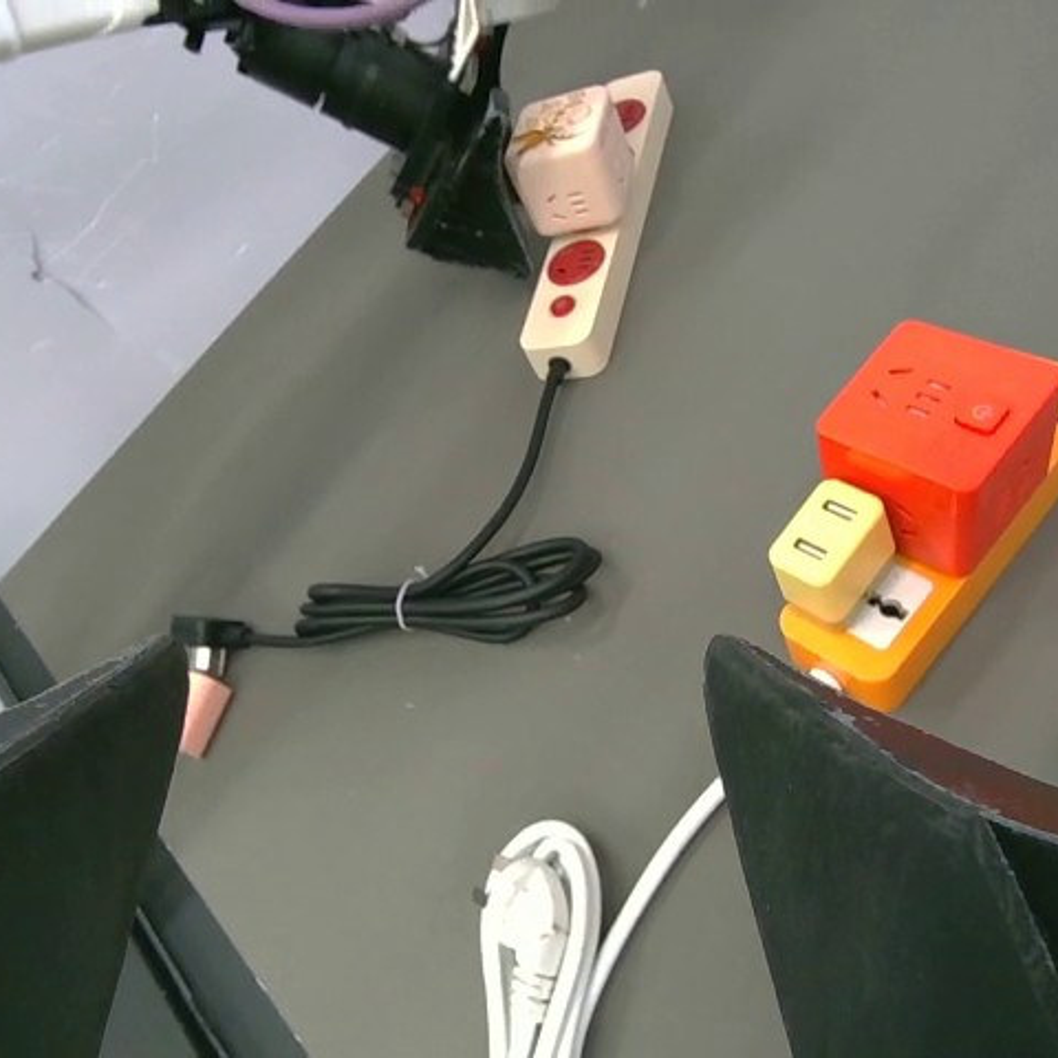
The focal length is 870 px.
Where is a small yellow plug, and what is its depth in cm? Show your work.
Position in the image: (832, 552)
Opposite edges: (793, 602), (873, 497)
Apparent size = √((873 − 793)² + (602 − 497)²) = 132 px
Actual size ≈ 4.7 cm
Depth = focal length × actual size ÷ apparent size = 870 × 4.7 ÷ 132 = 31.0 cm
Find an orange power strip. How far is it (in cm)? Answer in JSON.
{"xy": [891, 640], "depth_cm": 32.1}
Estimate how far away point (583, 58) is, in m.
0.698
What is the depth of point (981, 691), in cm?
32.6
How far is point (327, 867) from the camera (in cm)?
41.5
